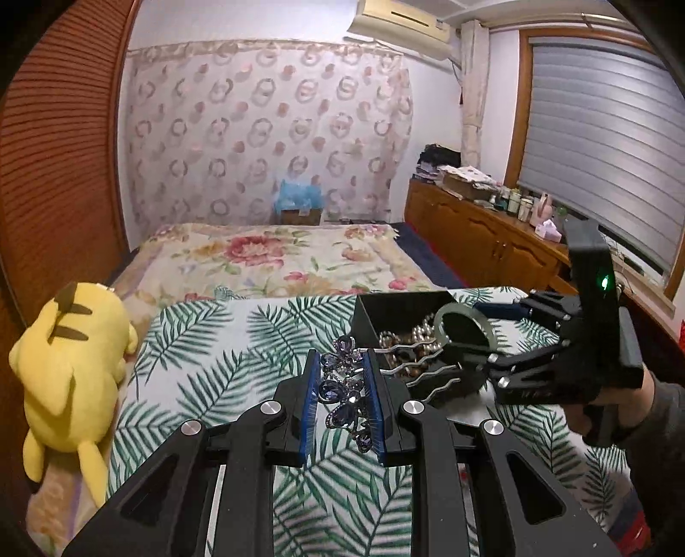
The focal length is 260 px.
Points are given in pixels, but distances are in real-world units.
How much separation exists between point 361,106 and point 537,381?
7.141 feet

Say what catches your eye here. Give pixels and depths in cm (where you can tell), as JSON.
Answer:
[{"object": "yellow plush toy", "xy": [71, 369]}, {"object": "silver hair comb", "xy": [343, 394], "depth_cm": 11.1}]

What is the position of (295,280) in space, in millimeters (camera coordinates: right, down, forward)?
(-167, -40, 937)

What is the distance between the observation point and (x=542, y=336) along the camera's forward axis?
0.36 metres

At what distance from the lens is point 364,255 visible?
3.926 ft

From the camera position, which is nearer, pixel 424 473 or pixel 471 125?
pixel 424 473

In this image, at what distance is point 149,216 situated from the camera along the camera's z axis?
163.7 centimetres

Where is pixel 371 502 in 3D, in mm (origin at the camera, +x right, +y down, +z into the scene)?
(23, 167, 159)

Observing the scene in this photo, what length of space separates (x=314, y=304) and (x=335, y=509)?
26.3cm

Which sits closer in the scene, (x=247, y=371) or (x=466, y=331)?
(x=247, y=371)

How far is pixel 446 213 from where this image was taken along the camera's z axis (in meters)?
1.80

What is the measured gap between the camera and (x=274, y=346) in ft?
0.96

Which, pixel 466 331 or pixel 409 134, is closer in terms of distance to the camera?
pixel 466 331

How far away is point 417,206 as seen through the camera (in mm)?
2133

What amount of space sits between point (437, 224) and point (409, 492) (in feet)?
6.53

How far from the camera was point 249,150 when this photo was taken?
1.67 m

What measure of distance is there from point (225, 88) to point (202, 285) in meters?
1.56

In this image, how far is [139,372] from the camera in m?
0.22
